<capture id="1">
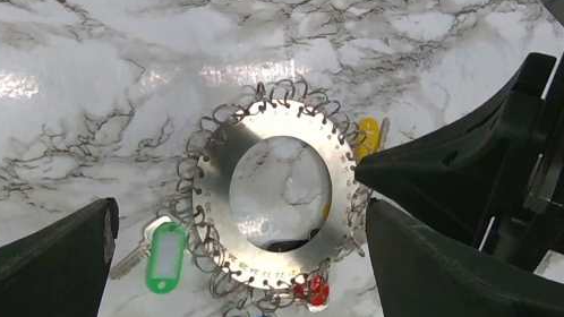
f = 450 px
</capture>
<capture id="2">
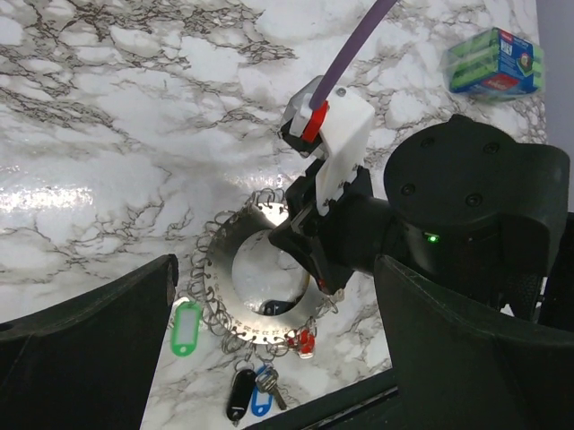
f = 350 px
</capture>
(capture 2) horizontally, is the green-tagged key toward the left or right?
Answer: left
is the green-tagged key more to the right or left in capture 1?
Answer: left
